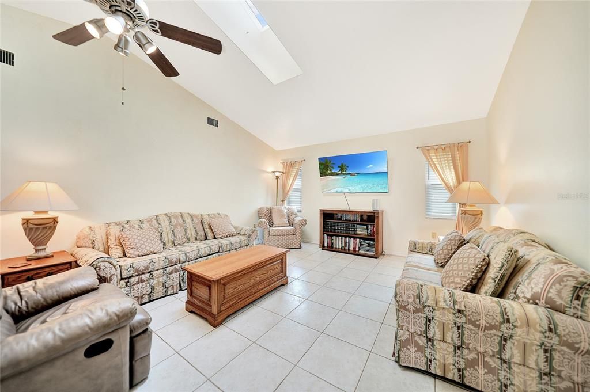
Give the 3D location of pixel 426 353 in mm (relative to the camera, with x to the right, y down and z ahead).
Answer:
(868, 1038, 1318)

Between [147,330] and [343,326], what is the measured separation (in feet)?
5.10

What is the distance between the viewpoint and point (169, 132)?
11.2 feet

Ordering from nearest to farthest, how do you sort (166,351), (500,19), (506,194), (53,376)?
(53,376), (166,351), (500,19), (506,194)

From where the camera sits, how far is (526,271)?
124cm

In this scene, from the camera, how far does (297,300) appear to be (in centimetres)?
232

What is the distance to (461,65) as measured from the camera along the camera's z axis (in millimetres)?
2443

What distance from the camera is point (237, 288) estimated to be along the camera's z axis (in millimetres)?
2096

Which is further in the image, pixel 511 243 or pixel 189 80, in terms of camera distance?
pixel 189 80

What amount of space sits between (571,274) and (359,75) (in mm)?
2788

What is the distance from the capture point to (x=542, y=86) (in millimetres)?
1637

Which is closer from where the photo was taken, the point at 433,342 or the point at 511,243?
the point at 433,342

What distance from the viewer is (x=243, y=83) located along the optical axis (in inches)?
128

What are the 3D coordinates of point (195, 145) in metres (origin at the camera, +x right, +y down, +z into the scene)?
(-1.87, -0.94, 3.77)

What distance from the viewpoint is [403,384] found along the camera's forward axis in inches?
50.4

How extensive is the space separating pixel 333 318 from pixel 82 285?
6.88 feet

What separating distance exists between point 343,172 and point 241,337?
3.65 metres

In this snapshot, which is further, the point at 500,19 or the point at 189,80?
the point at 189,80

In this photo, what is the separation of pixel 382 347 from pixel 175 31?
3.10 m

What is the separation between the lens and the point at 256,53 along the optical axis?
2.76 meters

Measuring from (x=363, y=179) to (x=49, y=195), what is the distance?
180 inches

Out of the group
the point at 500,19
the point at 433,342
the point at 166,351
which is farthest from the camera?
the point at 500,19

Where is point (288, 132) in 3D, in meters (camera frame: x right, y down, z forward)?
(-0.15, -1.47, 4.64)
